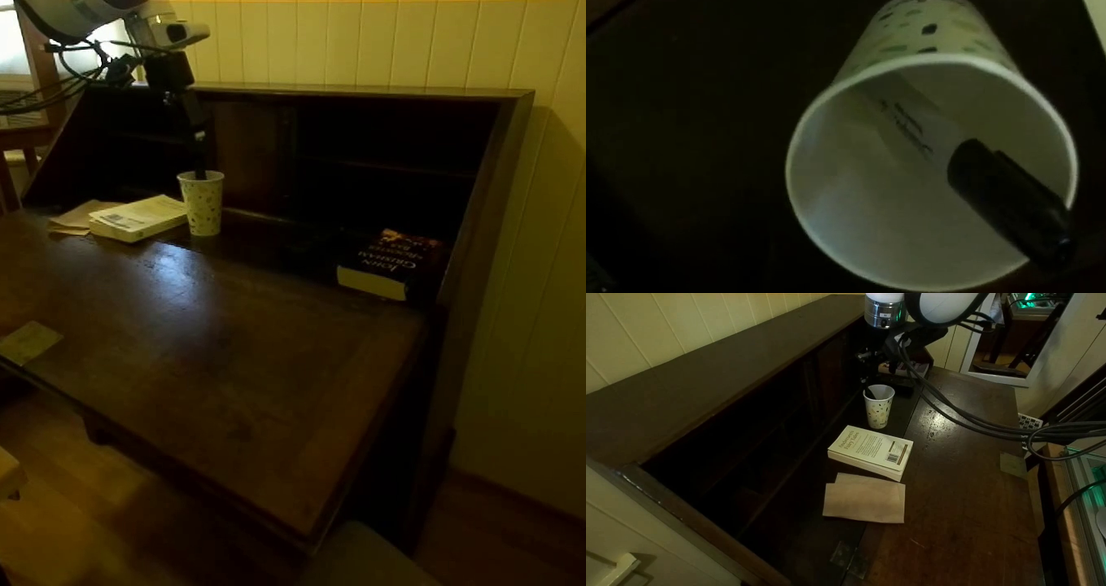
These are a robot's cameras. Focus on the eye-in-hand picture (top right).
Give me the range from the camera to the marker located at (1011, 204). 7.4 inches.
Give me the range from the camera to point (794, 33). 11.4 inches.
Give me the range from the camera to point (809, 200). 8.1 inches.
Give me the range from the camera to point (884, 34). 8.6 inches.
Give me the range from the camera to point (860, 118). 10.2 inches.
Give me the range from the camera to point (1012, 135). 8.2 inches.
